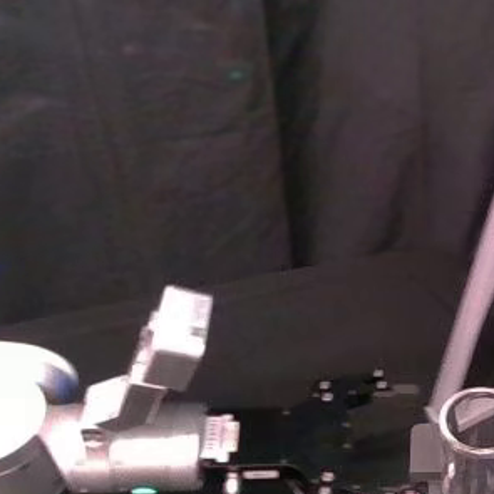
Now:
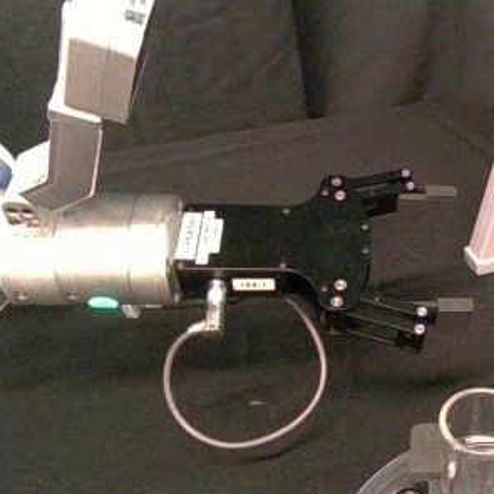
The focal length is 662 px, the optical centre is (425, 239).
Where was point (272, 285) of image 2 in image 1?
[274, 474]
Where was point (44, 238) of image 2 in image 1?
[105, 448]
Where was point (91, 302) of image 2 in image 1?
[134, 491]
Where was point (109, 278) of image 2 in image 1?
[152, 475]
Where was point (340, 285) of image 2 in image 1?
[327, 477]
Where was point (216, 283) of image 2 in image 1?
[232, 476]
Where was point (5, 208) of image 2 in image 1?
[82, 432]
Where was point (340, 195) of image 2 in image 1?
[328, 396]
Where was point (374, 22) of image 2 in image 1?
[353, 187]
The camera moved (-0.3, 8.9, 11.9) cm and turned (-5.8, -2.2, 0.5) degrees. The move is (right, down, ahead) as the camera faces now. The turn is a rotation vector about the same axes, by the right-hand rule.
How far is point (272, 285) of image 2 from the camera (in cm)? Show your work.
In image 1: (274, 474)
Lens distortion: small
Corrected for the turn = (274, 474) rotated by (5.8, 2.2, -0.5) degrees = (306, 401)
Shift in y = 401 - 285 = 116 px
Pixels from centre = 401 - 239 = 162 px
Depth = (focal length * move down - pixels from centre * move ahead) / shift = (662 * 8.9 - 162 * 11.9) / 116 = (5891.8 - 1927.8) / 116 = 3964 / 116 = 34.2 cm
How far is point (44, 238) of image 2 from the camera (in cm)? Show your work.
In image 1: (105, 448)
Lens distortion: small
Corrected for the turn = (105, 448) rotated by (5.8, 2.2, -0.5) degrees = (145, 376)
Shift in y = 376 - 238 = 138 px
Pixels from centre = 376 - 239 = 137 px
Depth = (focal length * move down - pixels from centre * move ahead) / shift = (662 * 8.9 - 137 * 11.9) / 138 = (5891.8 - 1630.3) / 138 = 4261.5 / 138 = 30.9 cm
